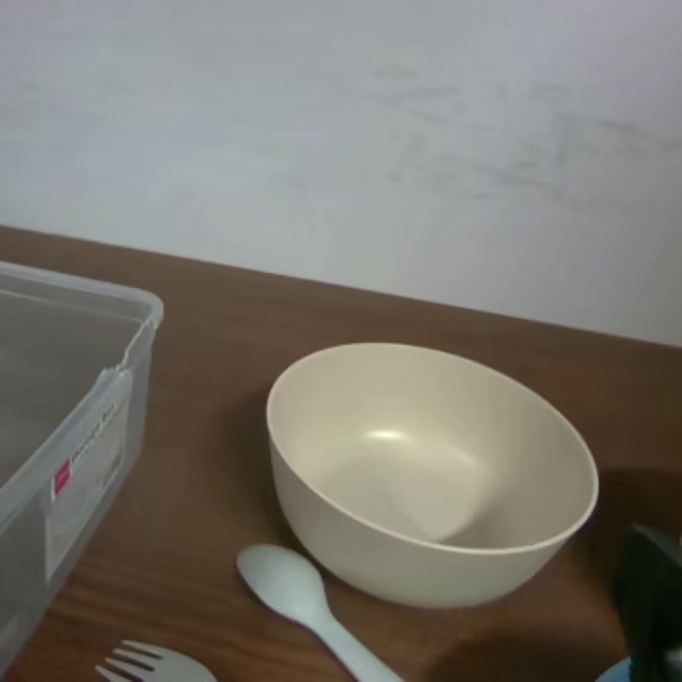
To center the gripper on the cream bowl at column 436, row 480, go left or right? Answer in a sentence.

It's right for the cream bowl at column 436, row 480.

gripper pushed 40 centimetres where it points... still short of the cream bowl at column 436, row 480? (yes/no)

no

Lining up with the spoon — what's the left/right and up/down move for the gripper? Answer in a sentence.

Move the gripper 0.3 centimetres left and 15.4 centimetres down.

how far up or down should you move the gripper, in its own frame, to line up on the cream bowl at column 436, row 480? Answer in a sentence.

For the arm to point straight at the cream bowl at column 436, row 480, its up/down shift in the gripper's frame is 16.5 centimetres down.

